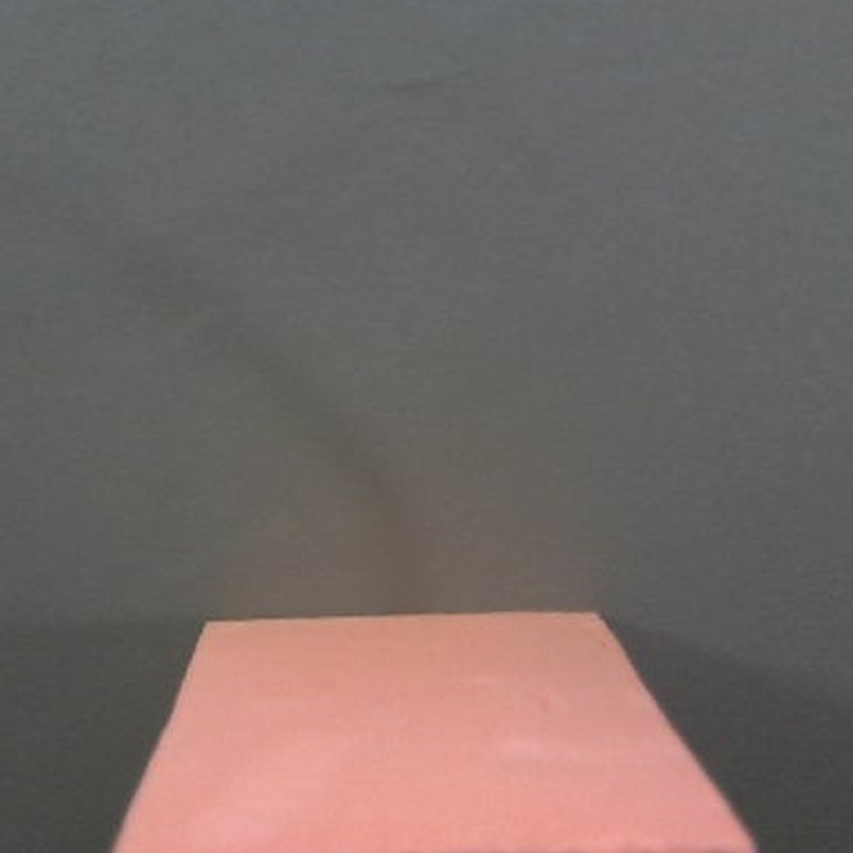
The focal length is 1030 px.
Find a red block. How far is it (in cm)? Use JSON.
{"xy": [492, 732], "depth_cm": 12.2}
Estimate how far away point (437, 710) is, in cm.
12.8
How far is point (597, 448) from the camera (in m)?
0.156
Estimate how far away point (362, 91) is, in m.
0.153
